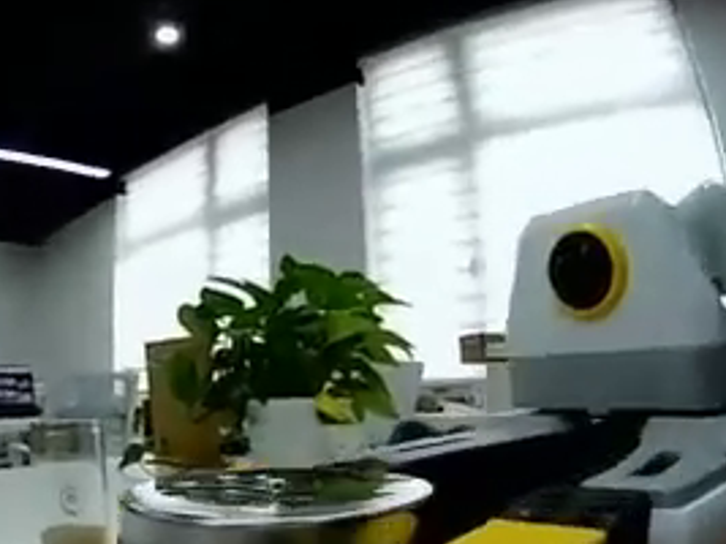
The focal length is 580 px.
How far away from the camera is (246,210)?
11.228 feet

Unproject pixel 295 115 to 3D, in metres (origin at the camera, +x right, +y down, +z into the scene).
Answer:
(-0.369, -0.924, 3.255)

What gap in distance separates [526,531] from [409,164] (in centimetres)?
281.2

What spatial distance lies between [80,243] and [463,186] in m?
3.502

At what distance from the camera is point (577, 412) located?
158mm

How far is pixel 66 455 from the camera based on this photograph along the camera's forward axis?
0.324 meters

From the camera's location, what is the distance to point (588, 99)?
2360 mm

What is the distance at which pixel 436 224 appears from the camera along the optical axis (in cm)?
269.0

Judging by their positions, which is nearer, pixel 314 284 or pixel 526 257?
pixel 526 257

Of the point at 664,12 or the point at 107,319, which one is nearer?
the point at 664,12

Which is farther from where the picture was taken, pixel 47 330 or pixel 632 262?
pixel 47 330

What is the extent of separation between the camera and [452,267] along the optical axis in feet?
8.540

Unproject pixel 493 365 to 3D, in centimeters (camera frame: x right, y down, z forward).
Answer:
(24.9, 17.0, 106.0)

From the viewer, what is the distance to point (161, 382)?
3.413 ft

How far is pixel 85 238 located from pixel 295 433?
14.339 ft

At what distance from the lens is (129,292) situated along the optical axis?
403.8cm

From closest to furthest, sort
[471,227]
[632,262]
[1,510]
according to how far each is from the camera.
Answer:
[632,262] → [1,510] → [471,227]

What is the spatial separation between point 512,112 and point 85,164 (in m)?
2.891

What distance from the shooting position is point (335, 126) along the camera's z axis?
3075 mm

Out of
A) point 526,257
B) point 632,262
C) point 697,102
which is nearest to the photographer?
point 632,262

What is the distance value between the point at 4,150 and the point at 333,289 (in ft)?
11.093

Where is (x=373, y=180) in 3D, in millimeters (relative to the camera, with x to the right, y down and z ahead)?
(62, -471, 2926)

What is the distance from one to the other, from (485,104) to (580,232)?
2664mm
